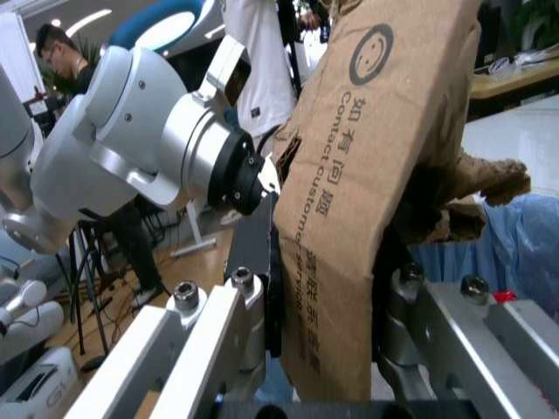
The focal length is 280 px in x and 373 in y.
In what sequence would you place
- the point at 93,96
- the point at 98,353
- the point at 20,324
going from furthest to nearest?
the point at 98,353 → the point at 20,324 → the point at 93,96

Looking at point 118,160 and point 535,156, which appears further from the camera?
point 535,156

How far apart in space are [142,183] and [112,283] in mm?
2821

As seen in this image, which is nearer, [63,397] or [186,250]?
[63,397]

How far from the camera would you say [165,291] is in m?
2.319

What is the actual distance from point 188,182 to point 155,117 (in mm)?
55

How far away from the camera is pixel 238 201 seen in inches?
10.58

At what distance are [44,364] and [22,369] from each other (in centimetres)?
12.1

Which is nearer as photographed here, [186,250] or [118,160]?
[118,160]

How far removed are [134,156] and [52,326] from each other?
1.918 m

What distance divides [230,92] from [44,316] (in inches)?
76.43

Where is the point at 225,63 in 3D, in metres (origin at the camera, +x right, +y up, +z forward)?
(-0.052, 0.112, 0.282)

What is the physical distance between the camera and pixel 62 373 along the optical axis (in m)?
1.534

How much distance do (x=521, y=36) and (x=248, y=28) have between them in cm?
244.5

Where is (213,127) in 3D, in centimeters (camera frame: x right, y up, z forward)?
(-6.2, 6.2, 27.0)

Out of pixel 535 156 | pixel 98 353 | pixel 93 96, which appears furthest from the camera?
pixel 98 353

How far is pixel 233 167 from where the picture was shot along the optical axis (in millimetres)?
259

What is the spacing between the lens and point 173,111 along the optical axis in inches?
10.70

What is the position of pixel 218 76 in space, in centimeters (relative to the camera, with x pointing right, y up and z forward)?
(-5.9, 10.2, 27.9)

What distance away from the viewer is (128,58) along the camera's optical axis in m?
0.266

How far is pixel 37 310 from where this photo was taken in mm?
1609

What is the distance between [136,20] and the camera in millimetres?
4545

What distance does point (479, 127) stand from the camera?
72.7 centimetres
